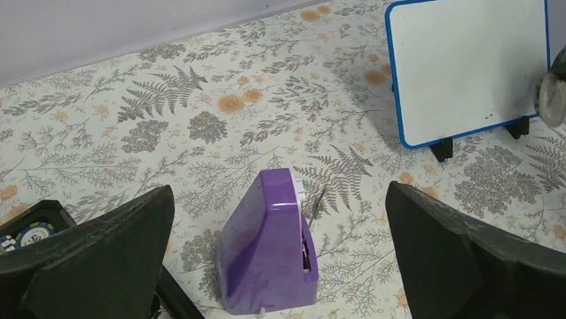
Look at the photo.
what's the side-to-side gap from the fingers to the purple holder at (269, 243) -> Left by 1.1 centimetres.
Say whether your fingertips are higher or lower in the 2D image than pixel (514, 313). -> Higher.
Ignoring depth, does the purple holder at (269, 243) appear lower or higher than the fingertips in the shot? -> Lower.
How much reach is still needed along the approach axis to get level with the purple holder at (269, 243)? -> 5.9 centimetres.
